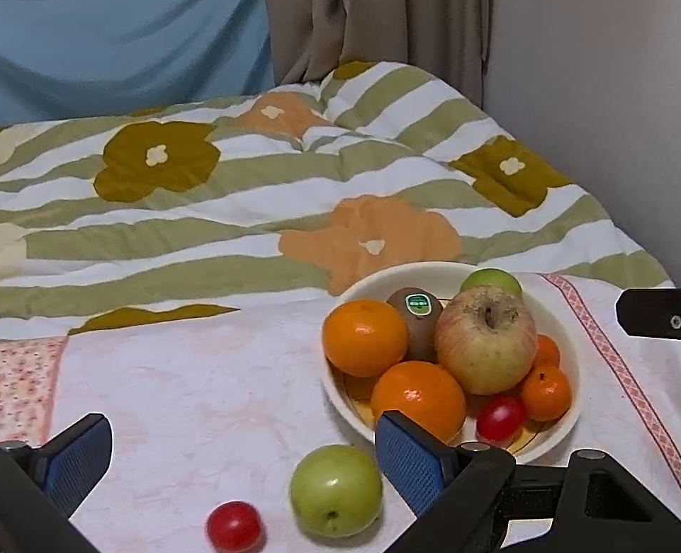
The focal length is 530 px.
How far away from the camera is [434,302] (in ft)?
1.31

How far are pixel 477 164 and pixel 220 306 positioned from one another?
1.997 feet

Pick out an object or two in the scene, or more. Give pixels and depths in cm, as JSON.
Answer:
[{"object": "small red cherry tomato", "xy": [234, 527], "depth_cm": 27.2}, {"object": "pale pink cloth", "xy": [182, 378], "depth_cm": 38.6}, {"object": "heaped cream ceramic bowl", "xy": [563, 413], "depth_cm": 33.2}, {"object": "round green apple", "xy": [334, 493], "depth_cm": 27.2}]

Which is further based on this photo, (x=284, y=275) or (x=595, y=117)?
(x=595, y=117)

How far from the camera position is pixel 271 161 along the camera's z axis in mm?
925

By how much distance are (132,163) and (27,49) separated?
2.246 feet

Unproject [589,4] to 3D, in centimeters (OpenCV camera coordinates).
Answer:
(59.1, -60.9, 99.1)

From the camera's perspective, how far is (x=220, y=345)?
414 millimetres

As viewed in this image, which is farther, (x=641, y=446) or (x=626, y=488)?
(x=641, y=446)

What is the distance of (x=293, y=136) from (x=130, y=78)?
0.62m

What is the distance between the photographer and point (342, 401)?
33.6 centimetres

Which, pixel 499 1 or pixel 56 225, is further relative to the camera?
pixel 499 1

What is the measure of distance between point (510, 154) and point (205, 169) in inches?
23.63

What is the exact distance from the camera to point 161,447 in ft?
1.10

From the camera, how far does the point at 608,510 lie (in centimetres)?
8.7

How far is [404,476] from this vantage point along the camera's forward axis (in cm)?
12.3

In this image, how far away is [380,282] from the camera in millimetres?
430

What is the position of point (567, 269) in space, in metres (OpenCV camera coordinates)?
(0.344, -0.014, 0.746)
